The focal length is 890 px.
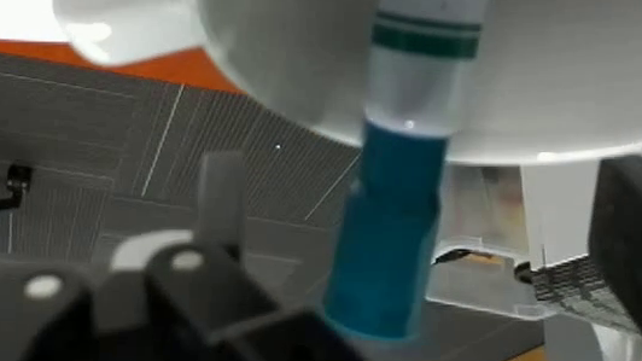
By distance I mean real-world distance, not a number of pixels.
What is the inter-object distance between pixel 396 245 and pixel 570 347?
252.9 centimetres

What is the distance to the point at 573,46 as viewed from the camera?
0.472 feet

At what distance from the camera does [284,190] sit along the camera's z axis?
2.294 meters

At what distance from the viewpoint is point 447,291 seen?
2206mm

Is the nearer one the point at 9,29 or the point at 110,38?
the point at 110,38

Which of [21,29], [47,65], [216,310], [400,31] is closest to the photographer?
[216,310]

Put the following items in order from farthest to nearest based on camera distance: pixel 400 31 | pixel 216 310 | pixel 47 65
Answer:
pixel 47 65, pixel 400 31, pixel 216 310

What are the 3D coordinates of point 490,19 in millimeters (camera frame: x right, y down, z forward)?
(27, -26, 144)

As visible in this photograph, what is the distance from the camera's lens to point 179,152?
2096mm

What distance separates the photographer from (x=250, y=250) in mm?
2719

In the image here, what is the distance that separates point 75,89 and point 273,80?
1784 mm

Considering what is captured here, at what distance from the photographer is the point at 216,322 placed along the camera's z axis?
10.6 cm

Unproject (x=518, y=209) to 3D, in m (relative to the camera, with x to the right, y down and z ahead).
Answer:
(0.418, 0.059, 1.944)

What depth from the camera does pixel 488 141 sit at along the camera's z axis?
5.85 inches

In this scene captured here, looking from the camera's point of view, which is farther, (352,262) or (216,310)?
(352,262)

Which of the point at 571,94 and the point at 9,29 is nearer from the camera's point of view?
the point at 571,94

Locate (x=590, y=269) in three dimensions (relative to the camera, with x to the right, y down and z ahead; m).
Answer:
(0.290, 0.095, 0.998)

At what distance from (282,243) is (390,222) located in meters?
2.516

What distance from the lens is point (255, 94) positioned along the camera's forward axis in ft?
0.432

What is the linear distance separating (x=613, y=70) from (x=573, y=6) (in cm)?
1.2

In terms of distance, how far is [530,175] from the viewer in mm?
1110

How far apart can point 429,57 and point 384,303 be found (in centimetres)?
3.9
